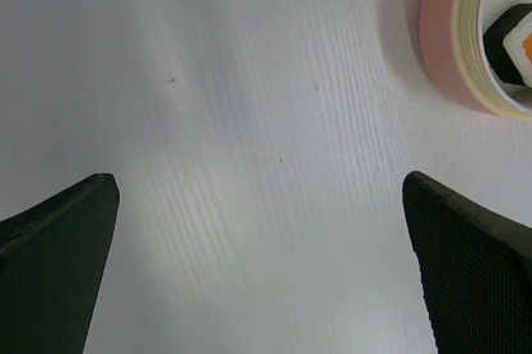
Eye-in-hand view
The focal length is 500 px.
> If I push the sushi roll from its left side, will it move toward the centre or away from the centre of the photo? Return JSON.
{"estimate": "away from the centre"}
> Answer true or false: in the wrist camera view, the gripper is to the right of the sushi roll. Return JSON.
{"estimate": "false"}
